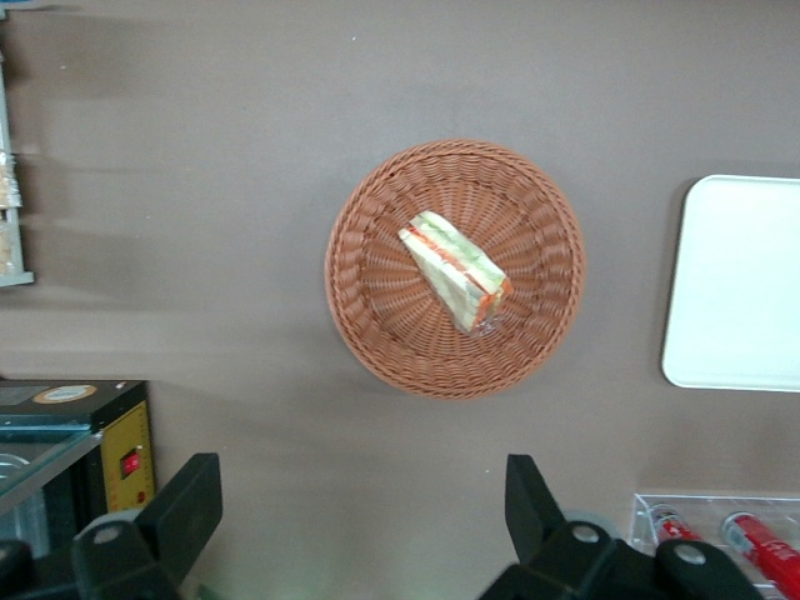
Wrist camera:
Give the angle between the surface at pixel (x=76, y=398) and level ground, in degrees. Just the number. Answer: 90
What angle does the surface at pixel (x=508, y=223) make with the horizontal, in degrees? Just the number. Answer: 2
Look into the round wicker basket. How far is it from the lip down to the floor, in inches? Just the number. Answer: 1.9
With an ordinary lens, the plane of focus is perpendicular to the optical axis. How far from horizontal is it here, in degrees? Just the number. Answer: 9
